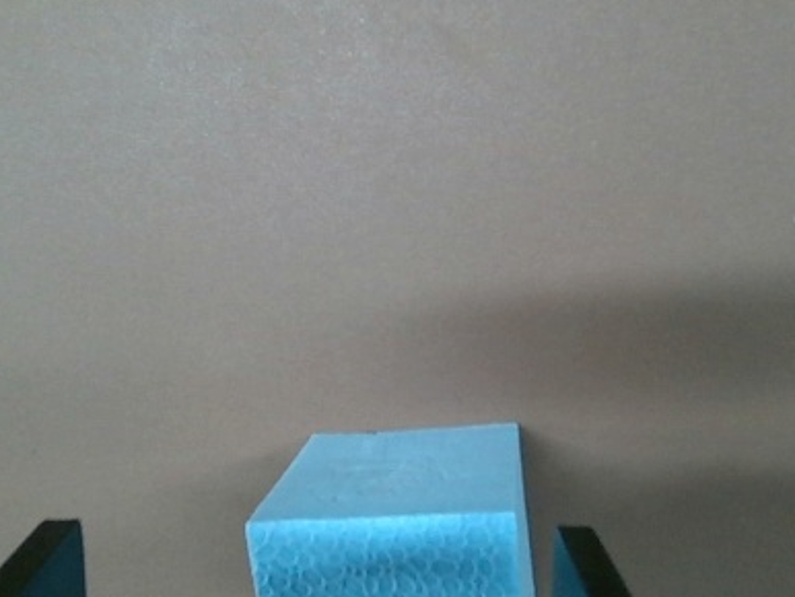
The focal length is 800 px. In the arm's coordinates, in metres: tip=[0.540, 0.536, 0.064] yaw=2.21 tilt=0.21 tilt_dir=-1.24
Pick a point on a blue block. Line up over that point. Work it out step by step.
Blue block: at (394, 589)
Going straight down, the gripper lands at: (325, 542)
Gap right in the picture ≈ 0.015 m
Gap up in the picture ≈ -0.009 m
Picture right, in the arm's axes = (cos(yaw), sin(yaw)) = (cos(2.21), sin(2.21)) = (-0.597, 0.803)
Picture up, in the arm's axes = (-sin(yaw), cos(yaw)) = (-0.803, -0.597)
Move = gap right · picture right + gap up · picture up = 0.015 · (-0.597, 0.803) + (-0.009) · (-0.803, -0.597) = (-0.002, 0.017) m
Goal = tip + move = (0.540, 0.536) + (-0.002, 0.017) = (0.538, 0.553) m
Length of the move = √((-0.002)² + 0.017²) = 0.017 m
Lined up before the move (within 0.02 m)? 0.017 < 0.02, so yes
